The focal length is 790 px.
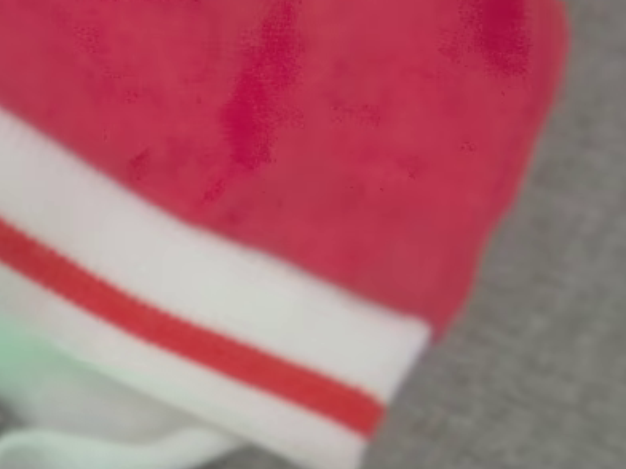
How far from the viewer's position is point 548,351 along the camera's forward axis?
11.7cm

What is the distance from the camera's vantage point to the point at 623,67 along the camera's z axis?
13.4 centimetres

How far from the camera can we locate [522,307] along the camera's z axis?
4.69 inches

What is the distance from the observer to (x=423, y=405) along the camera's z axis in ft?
0.372

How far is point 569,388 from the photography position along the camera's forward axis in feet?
0.379
